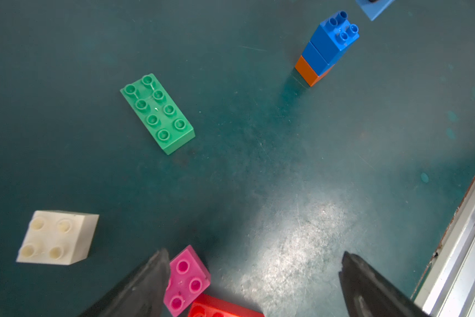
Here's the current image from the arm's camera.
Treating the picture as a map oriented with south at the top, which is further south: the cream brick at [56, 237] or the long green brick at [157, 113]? the long green brick
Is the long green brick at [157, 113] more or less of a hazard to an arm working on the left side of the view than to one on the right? more
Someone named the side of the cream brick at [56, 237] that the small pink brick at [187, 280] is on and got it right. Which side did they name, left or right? right
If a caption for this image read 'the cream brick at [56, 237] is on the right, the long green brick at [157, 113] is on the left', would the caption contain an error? yes
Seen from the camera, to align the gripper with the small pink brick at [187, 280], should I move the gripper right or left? left
